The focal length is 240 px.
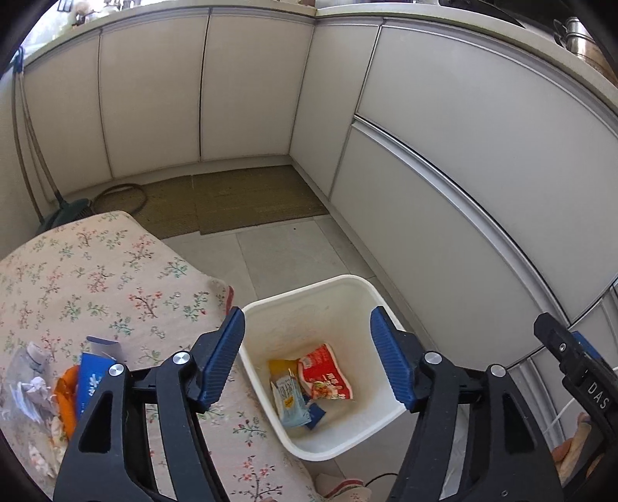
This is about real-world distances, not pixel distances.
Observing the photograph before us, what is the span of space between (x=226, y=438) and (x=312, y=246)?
65.5 centimetres

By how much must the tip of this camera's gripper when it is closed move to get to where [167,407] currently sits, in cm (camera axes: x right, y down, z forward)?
(-4.0, 0.9, -8.3)

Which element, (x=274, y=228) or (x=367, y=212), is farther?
(x=274, y=228)

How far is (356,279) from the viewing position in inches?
14.90

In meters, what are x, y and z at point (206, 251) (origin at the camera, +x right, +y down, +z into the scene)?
(-0.318, -0.002, 0.693)

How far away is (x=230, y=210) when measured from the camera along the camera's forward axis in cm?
83.8

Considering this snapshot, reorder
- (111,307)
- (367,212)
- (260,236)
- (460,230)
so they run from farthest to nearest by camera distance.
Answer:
(260,236)
(367,212)
(460,230)
(111,307)

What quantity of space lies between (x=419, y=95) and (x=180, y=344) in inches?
25.02

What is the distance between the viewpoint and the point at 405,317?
2.104ft

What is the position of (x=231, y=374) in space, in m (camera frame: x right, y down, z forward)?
(-0.093, 0.146, 0.249)

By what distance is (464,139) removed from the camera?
0.351 meters

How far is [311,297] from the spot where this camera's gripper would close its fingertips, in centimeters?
23.7

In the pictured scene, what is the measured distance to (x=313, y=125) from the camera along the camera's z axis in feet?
2.682

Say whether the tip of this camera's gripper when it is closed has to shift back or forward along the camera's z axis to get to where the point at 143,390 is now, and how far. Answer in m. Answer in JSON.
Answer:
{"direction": "back", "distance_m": 0.075}

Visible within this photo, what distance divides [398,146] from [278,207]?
0.524 m

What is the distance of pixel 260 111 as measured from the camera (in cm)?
83.8

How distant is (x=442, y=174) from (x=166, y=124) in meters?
0.920

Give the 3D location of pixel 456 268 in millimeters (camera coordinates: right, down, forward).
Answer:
(312, 34, 435)

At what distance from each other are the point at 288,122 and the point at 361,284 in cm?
84.7

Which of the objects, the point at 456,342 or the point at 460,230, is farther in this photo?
the point at 456,342

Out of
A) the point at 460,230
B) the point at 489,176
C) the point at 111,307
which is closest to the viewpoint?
the point at 111,307

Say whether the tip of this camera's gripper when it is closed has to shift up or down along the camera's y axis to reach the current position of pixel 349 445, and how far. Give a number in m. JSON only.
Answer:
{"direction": "down", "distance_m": 0.186}

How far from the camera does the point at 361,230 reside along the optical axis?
71.3cm

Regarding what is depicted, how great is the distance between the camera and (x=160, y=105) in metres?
0.619

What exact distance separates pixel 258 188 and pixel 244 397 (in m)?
0.857

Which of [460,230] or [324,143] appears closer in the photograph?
[460,230]

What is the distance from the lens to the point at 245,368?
25.1 centimetres
